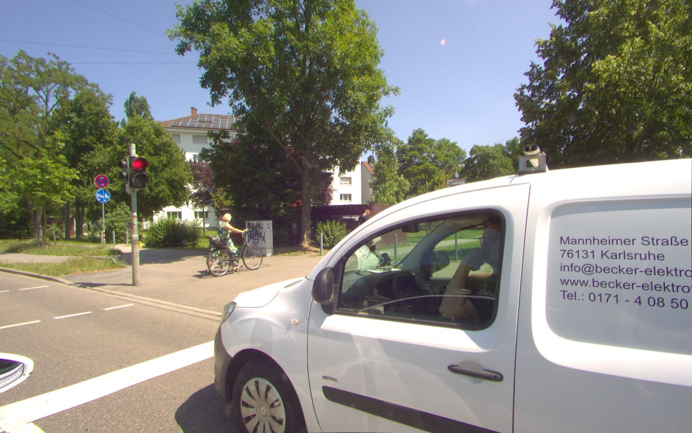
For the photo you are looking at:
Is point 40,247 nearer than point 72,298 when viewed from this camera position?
No

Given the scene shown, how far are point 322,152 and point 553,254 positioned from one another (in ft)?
48.6

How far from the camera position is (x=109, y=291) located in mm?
8114

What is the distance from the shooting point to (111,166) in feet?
103

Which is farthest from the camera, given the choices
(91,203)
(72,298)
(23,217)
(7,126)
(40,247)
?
(23,217)

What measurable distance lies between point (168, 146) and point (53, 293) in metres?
24.2

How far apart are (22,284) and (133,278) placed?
297 centimetres

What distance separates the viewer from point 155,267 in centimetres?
1121

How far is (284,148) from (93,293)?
943cm

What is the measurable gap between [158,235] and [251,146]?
7587 mm

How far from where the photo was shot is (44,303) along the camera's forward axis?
6.89 metres

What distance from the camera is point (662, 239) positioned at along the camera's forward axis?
51.9 inches

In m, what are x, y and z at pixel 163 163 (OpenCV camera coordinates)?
(-15.51, -4.84, 29.92)

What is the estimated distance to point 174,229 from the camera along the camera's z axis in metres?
19.9

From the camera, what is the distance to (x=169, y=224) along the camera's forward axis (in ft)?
64.3

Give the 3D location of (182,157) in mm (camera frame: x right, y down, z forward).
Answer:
(-14383, -5511, 30959)

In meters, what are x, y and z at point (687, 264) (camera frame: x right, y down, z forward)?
(1.24, 0.14, 1.29)

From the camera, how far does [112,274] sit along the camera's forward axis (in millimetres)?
10309

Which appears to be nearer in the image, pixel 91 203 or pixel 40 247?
pixel 40 247

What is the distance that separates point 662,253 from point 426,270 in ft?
6.87

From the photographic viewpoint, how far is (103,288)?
838 centimetres

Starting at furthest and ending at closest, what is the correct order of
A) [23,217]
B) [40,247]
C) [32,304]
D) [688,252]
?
[23,217]
[40,247]
[32,304]
[688,252]

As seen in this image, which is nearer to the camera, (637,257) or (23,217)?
(637,257)
